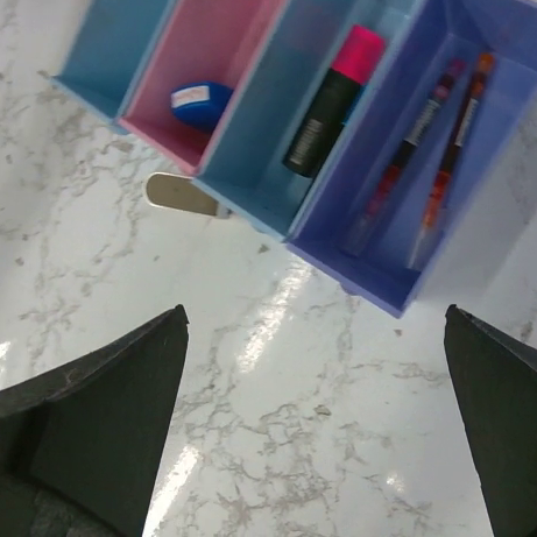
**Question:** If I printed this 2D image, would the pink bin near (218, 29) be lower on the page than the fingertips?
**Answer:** No.

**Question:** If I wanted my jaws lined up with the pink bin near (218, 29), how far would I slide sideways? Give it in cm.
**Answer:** Probably 7.1cm to the left.

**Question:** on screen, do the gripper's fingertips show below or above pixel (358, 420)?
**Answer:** In the 2D image, the gripper's fingertips are above pixel (358, 420).

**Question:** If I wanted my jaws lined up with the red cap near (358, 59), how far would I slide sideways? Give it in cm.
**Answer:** Probably 2.8cm to the right.

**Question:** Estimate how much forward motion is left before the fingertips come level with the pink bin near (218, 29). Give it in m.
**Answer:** Around 0.260m to go.

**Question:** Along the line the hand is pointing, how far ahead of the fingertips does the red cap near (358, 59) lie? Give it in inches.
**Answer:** 8.5in ahead.

